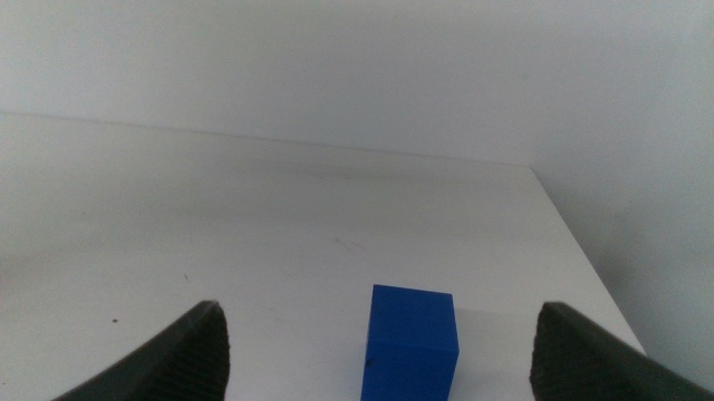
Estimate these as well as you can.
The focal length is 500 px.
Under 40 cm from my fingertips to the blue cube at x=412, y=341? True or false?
True.
